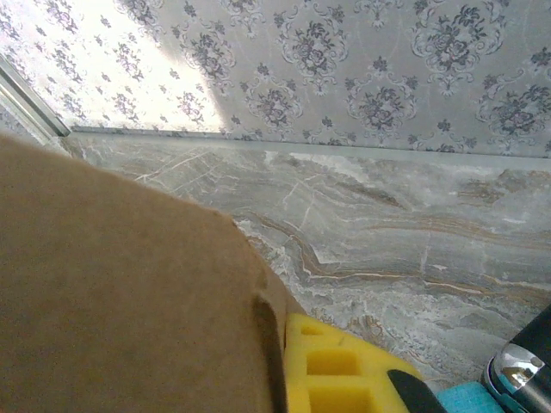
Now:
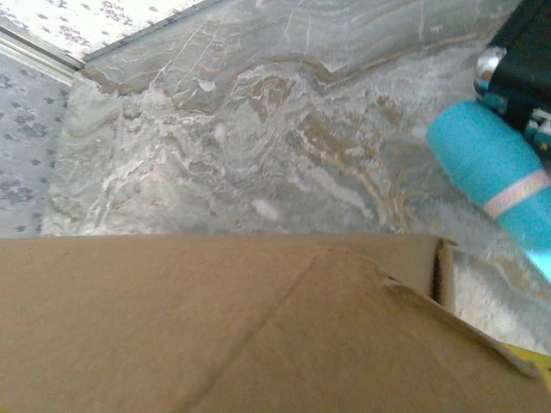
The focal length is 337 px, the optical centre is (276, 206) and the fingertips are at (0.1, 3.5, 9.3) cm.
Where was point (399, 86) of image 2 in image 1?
[391, 313]
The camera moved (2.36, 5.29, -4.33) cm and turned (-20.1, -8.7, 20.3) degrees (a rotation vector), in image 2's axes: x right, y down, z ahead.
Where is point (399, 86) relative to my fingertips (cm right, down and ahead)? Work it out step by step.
Match in image 1: (391, 313)
Lens distortion: small
With the camera's turn undone = (391, 313) rotated by (20.1, 8.7, -20.3) degrees = (458, 139)
Disparity in x = 458 - 399 = 59 px
Pixels from centre = 458 - 276 = 182 px
Depth = (focal length * move right - pixels from centre * move ahead) / disparity = (337 * 2.36 - 182 * (-4.33)) / 59 = (795.32 - (-788.06)) / 59 = 1583.38 / 59 = 26.8 cm
Right of the camera ~ 9.9 cm
Down from the camera ~ -9.7 cm
From the fingertips = (right, down, depth) - fingertips = (9.9, -9.7, 26.8) - (0.1, 3.5, 9.3) = (9.8, -13.2, 17.5) cm
Between the fingers? no
